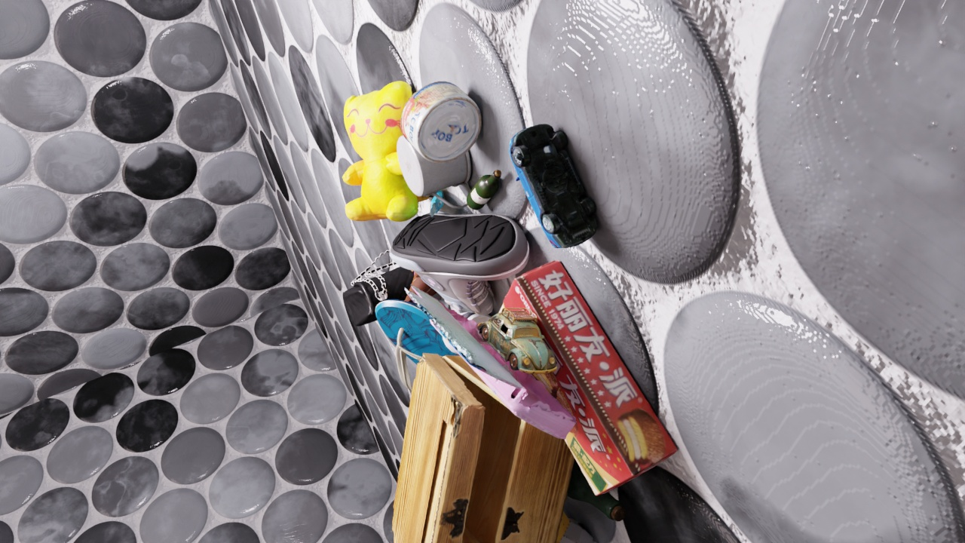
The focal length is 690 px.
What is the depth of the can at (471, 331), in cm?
104.6
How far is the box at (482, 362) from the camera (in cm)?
74.7
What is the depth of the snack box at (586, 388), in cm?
75.4
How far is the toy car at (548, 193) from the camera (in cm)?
65.4
